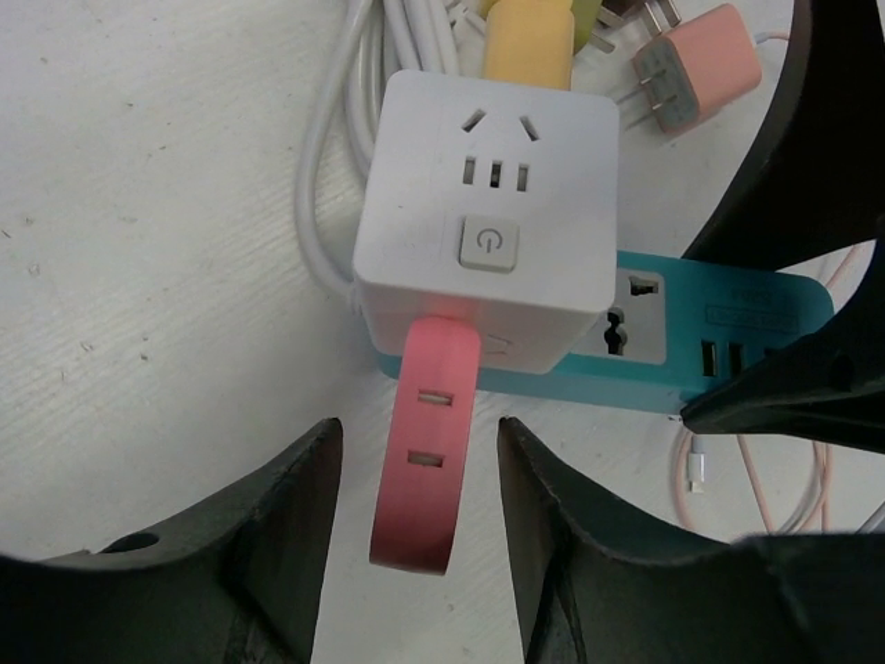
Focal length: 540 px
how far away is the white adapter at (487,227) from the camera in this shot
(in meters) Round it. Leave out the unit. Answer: 0.11
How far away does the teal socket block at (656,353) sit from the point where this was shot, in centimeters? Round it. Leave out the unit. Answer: 18
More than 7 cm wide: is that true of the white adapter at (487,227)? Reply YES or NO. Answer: NO
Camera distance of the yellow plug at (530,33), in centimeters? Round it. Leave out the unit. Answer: 15
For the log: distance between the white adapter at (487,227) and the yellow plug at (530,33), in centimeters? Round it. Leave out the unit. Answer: 7
